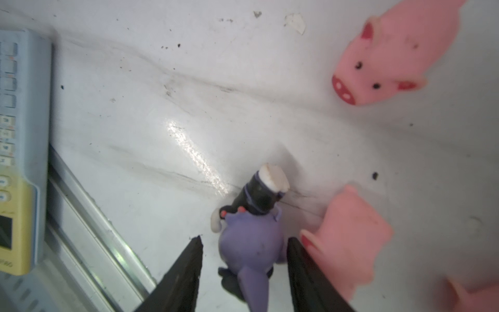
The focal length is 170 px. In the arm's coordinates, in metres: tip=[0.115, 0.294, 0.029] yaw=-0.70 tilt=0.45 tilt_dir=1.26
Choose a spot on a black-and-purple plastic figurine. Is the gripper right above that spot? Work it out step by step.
Black-and-purple plastic figurine: at (252, 246)
Where the gripper would land: (241, 247)
Gap right in the picture ~ 0.008 m
Gap up in the picture ~ 0.009 m
Picture right, in the arm's axes = (cos(yaw), sin(yaw)) = (cos(-0.70), sin(-0.70)) = (0.765, -0.644)
Picture up, in the arm's axes = (-sin(yaw), cos(yaw)) = (0.644, 0.765)
Move = gap right * picture right + gap up * picture up = 0.008 * (0.765, -0.644) + 0.009 * (0.644, 0.765) = (0.012, 0.002) m
New position = tip + move = (0.115, 0.294) + (0.012, 0.002) = (0.127, 0.296) m
Length of the move = sqrt(0.012**2 + 0.002**2) = 0.012 m
Lined up (within 0.02 m)? 0.012 < 0.02, so yes
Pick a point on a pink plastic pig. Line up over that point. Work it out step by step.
Pink plastic pig: at (402, 41)
Where the gripper would land: (241, 247)
Gap right in the picture ~ 0.069 m
Gap up in the picture ~ 0.092 m
Picture right, in the arm's axes = (cos(yaw), sin(yaw)) = (cos(-0.70), sin(-0.70)) = (0.765, -0.644)
Picture up, in the arm's axes = (-sin(yaw), cos(yaw)) = (0.644, 0.765)
Move = gap right * picture right + gap up * picture up = 0.069 * (0.765, -0.644) + 0.092 * (0.644, 0.765) = (0.112, 0.026) m
New position = tip + move = (0.115, 0.294) + (0.112, 0.026) = (0.227, 0.320) m
Length of the move = sqrt(0.112**2 + 0.026**2) = 0.115 m
Already lined up (within 0.02 m)? 0.115 >= 0.02, so no
